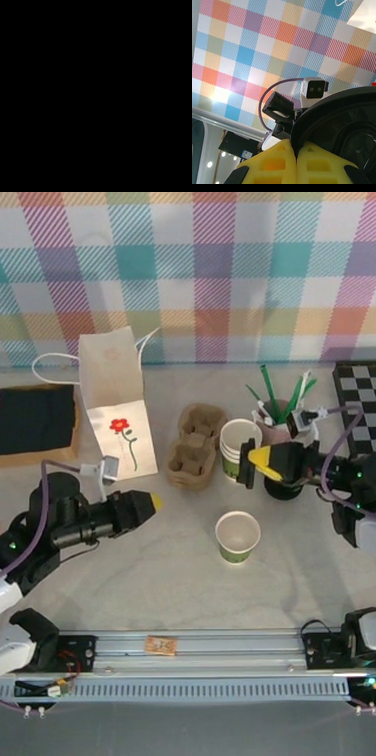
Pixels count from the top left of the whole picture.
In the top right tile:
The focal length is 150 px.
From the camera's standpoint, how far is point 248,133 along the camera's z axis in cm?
92.3

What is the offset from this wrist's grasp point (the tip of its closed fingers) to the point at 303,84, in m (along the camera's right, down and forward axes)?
(0.036, -0.053, 0.244)

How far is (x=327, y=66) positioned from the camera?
74.8cm

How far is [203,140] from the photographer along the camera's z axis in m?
3.665

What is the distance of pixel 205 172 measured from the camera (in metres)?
4.251

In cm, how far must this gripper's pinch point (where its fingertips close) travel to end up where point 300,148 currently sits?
1.5

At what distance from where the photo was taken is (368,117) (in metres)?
0.084

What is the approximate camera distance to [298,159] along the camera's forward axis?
0.068 metres

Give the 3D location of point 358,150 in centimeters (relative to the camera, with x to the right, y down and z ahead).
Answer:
(4.8, 3.7, 9.3)

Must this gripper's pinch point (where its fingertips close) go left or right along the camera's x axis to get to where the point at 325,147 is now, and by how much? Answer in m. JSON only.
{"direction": "right", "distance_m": 0.019}

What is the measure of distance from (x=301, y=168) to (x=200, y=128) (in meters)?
3.872

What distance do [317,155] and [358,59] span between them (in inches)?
29.84

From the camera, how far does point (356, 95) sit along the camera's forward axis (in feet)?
0.223

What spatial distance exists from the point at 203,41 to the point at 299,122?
3.020 feet

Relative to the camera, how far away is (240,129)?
3.055 feet

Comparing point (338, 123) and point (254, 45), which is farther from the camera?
point (254, 45)

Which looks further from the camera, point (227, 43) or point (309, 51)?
point (227, 43)

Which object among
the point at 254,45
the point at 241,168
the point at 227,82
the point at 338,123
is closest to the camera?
the point at 241,168

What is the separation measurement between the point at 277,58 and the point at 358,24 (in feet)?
1.698

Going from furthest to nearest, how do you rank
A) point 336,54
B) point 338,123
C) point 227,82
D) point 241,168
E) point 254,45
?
point 227,82 → point 254,45 → point 336,54 → point 338,123 → point 241,168

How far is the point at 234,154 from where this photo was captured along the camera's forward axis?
101.4cm

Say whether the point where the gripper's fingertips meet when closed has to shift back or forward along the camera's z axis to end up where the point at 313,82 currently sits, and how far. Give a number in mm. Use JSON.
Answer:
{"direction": "forward", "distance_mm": 221}

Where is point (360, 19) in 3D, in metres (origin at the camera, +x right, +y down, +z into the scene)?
(0.150, -0.143, 0.285)

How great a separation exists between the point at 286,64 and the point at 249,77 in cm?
22.2

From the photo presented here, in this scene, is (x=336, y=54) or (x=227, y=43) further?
(x=227, y=43)

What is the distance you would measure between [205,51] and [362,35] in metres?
0.816

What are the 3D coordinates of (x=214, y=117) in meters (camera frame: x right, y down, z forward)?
(-0.429, 0.157, 0.950)
